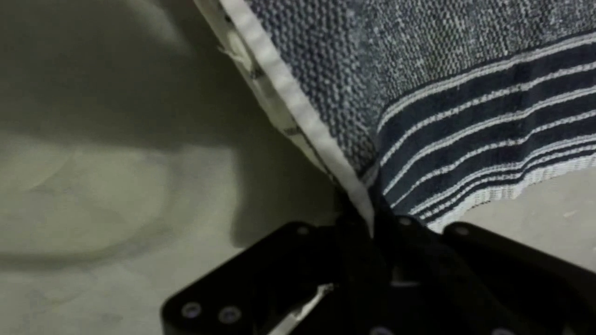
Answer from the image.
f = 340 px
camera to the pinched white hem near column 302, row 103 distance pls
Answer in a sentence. From where the picture was taken, the pinched white hem near column 302, row 103 is about 5.5 inches away.
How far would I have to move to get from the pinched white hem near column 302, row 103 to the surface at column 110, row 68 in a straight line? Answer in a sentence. As the crow flies, the pinched white hem near column 302, row 103 to the surface at column 110, row 68 is 4.0 inches.
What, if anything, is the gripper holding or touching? The gripper appears to be holding the edge of a piece of fabric.
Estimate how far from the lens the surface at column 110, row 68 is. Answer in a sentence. Looking through the camera, the surface at column 110, row 68 is about 6.7 inches away.
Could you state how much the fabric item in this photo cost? The price of the fabric cannot be determined from this photo.
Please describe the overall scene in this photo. A dark, speckled cloth with light stripes and pale edges hangs or lies at the upper right, above a pale, faintly marked surface. A black gripper with visible screws appears at the bottom, and shadows fall across much of the left side.
